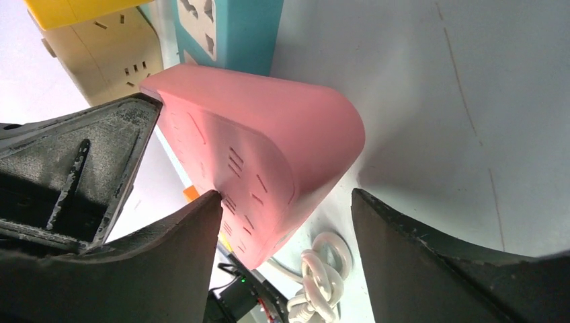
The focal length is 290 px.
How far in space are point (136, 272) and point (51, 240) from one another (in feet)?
0.377

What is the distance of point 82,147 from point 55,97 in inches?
24.25

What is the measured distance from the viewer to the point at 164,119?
158 mm

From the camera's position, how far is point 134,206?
71.9 centimetres

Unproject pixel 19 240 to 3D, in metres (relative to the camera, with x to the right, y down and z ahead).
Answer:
(-0.135, 0.039, 0.144)

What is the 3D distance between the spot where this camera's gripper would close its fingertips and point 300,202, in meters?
0.057

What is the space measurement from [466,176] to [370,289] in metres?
0.058

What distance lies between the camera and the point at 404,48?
0.318 feet

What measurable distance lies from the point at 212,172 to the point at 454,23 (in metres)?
0.112

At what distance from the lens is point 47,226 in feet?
0.459

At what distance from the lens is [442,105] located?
0.096m

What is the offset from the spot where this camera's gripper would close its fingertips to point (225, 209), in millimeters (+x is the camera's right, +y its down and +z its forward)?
(-32, 8, 5)

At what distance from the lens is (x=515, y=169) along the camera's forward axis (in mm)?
88

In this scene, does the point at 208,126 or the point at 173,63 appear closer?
the point at 208,126

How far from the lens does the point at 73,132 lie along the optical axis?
0.135 meters

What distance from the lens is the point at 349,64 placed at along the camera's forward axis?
0.119m

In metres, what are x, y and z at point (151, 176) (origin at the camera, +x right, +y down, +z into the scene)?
(-0.344, 0.035, 0.730)

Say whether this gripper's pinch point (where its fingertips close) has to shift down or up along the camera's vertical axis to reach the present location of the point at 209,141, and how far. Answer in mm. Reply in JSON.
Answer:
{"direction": "up", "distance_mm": 26}

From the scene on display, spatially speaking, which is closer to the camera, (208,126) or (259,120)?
(259,120)

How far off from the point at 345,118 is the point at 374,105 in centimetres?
2.9

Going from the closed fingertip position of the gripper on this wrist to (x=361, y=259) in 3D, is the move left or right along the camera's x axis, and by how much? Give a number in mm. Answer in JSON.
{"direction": "right", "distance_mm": 34}

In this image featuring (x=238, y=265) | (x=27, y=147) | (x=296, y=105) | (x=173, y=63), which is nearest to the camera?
(x=296, y=105)

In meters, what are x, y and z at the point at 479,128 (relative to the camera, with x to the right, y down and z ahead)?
(0.061, -0.011, 0.090)

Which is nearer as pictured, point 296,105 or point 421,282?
point 421,282

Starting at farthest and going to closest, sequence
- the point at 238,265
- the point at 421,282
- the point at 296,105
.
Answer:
1. the point at 238,265
2. the point at 296,105
3. the point at 421,282

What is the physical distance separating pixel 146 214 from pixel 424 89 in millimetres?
775

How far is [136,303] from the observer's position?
2.59 inches
